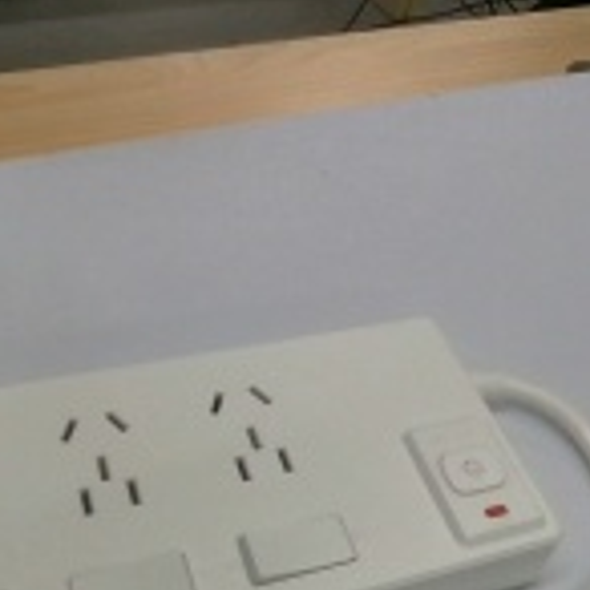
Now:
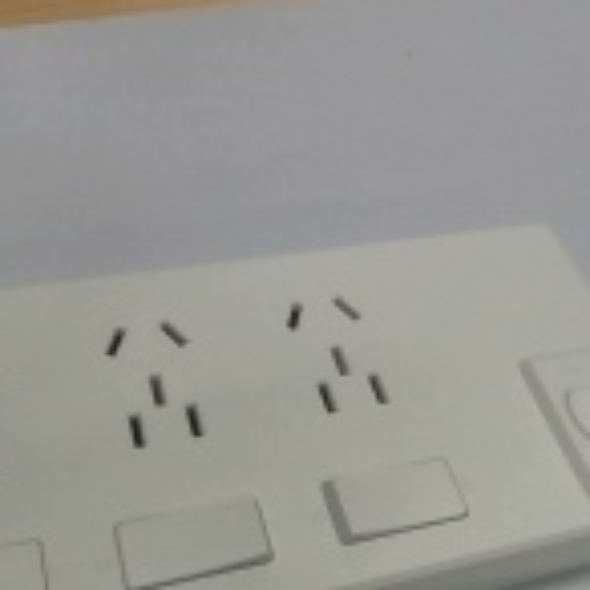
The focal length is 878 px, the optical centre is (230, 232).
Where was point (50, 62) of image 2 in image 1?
[14, 193]
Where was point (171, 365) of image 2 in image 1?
[115, 447]
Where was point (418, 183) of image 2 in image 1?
[330, 285]
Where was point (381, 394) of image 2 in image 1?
[288, 463]
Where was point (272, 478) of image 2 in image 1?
[197, 536]
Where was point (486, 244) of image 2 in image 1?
[379, 336]
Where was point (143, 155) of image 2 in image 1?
[94, 271]
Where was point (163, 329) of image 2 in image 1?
[108, 418]
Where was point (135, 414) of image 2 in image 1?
[85, 488]
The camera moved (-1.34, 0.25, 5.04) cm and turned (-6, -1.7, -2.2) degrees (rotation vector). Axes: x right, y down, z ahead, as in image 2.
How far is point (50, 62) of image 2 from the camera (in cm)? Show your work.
Match in image 1: (14, 193)
Lens distortion: small
With the camera's turn undone = (14, 193) rotated by (6, 1.7, 2.2) degrees = (43, 93)
Shift in y = 93 − 62 = 31 px
Pixels from centre = 93 − 232 = -139 px
Depth = (focal length × move down − pixels from centre × move ahead) ÷ shift = (878 × 0.25 − (-139) × 5.04) ÷ 31 = (219.5 − (-700.56)) ÷ 31 = 920.06 ÷ 31 = 29.7 cm
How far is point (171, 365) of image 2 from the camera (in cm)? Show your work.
Match in image 1: (115, 447)
Lens distortion: small
With the camera's turn undone = (115, 447) rotated by (6, 1.7, 2.2) degrees = (137, 347)
Shift in x = 137 − 171 = -34 px
Pixels from centre = 137 − 230 = -93 px
Depth = (focal length × move right − pixels from centre × move ahead) ÷ shift = (878 × (-1.34) − (-93) × 5.04) ÷ (-34) = (-1176.52 − (-468.72)) ÷ (-34) = -707.8 ÷ (-34) = 20.8 cm
